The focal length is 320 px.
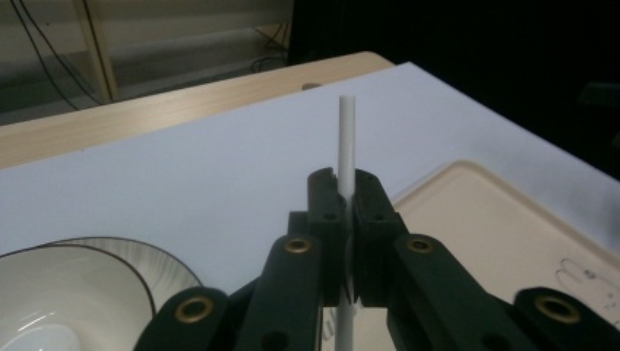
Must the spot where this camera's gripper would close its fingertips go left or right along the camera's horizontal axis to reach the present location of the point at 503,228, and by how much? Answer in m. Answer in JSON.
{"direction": "right", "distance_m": 0.213}

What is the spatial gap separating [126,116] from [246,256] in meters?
0.264

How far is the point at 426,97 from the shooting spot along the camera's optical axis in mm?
563

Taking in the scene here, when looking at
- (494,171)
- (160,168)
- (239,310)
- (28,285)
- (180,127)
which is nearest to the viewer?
(239,310)

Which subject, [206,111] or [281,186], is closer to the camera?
[281,186]

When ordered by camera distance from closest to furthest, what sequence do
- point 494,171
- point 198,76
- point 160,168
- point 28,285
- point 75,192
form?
point 28,285 < point 75,192 < point 160,168 < point 494,171 < point 198,76

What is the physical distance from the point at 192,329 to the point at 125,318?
202 millimetres

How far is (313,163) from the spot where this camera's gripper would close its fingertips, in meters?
0.269

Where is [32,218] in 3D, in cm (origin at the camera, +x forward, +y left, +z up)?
(26.2, 23.1, -3.6)

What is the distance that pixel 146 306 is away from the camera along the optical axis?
168 millimetres

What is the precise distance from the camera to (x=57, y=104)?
4.258 feet

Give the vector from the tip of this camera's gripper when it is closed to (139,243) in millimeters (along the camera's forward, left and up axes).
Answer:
(118, 135, -42)

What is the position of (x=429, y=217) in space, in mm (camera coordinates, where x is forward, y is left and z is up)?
(351, -132, -46)

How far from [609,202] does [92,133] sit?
2.250ft

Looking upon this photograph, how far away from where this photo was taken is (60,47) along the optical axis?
1173 mm

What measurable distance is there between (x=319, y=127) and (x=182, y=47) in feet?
5.783

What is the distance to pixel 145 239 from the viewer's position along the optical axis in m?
0.269

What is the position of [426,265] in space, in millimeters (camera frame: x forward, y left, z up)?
(64, -23, -18)

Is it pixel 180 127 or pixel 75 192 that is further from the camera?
pixel 180 127

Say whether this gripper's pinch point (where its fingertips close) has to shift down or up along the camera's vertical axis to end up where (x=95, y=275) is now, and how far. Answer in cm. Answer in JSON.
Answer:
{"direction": "down", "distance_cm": 5.2}

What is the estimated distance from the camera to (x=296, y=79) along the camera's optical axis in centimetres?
56.0

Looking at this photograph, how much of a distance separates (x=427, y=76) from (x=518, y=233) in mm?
373

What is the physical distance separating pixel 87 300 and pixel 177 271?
0.055 m

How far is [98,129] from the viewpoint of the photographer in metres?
0.378

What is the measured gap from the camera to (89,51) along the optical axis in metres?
1.244

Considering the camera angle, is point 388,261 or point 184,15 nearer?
point 388,261

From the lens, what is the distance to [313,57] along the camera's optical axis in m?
1.555
